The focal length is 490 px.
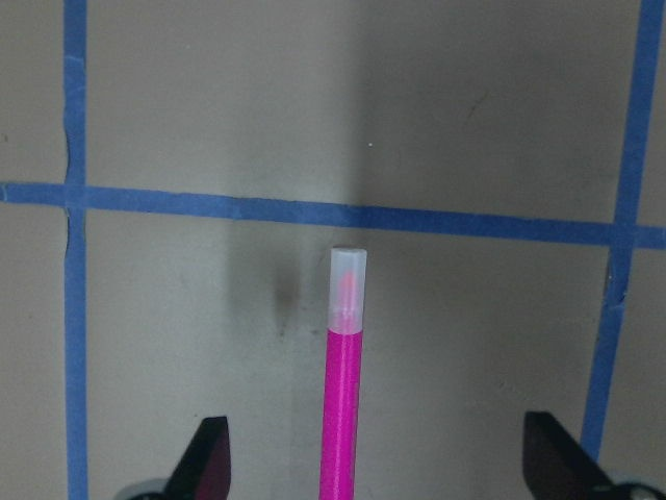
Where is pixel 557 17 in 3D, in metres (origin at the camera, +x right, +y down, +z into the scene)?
(0.086, -0.092, 0.193)

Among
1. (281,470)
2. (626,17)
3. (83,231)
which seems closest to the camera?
(626,17)

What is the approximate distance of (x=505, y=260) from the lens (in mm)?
214

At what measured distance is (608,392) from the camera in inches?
8.90

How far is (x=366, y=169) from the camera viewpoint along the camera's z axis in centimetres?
20.8

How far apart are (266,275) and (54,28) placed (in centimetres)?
13.3

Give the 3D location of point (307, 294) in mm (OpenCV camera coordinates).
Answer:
(-15, 21, 220)

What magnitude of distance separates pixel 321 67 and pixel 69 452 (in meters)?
0.217

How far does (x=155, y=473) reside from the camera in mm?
238

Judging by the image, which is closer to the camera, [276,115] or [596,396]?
[276,115]

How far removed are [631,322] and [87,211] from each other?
247mm

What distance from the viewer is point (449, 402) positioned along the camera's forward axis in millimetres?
228

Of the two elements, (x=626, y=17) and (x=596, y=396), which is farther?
(x=596, y=396)

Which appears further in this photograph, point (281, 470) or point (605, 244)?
point (281, 470)

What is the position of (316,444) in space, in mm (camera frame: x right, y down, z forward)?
(-12, 94, 234)

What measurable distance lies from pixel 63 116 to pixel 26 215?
0.048 meters

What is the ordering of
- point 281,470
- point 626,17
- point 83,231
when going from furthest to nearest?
point 281,470
point 83,231
point 626,17

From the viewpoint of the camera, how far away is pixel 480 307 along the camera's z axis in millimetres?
218

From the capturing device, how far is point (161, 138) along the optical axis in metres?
0.206

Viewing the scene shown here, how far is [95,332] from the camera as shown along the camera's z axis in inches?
8.82

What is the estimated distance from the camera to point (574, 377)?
0.224 m

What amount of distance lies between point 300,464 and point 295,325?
71 mm

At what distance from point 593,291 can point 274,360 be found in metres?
0.148
